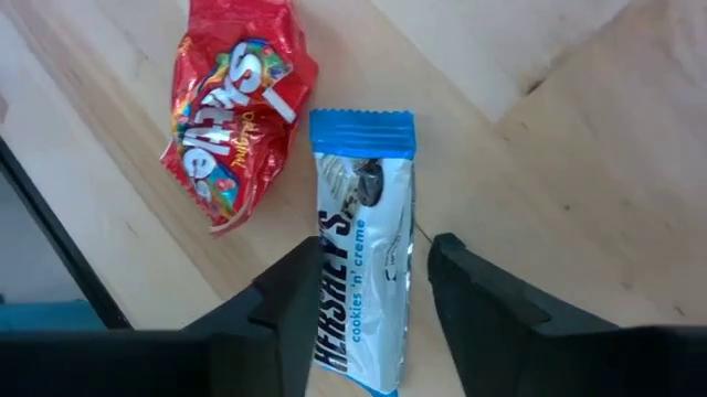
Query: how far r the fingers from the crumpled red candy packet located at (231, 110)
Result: Something like 61 mm.
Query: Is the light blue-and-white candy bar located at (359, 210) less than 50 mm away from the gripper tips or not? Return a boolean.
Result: true
